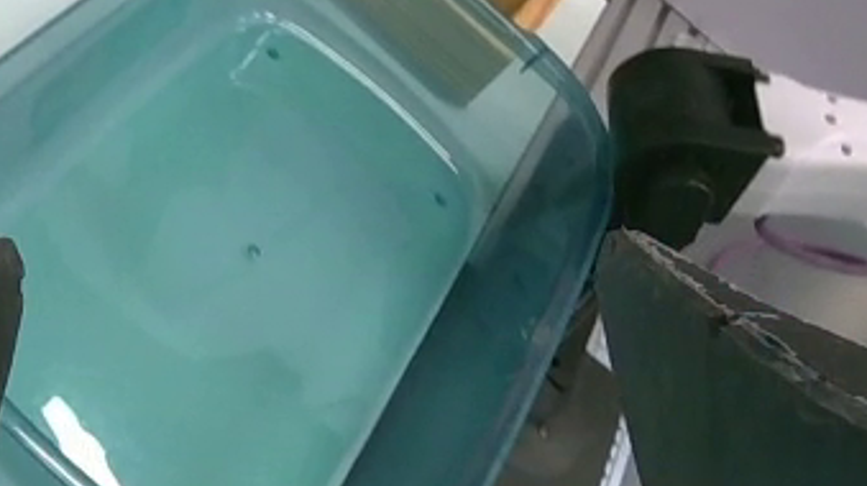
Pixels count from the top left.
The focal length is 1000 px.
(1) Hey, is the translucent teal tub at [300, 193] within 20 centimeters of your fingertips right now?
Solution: no
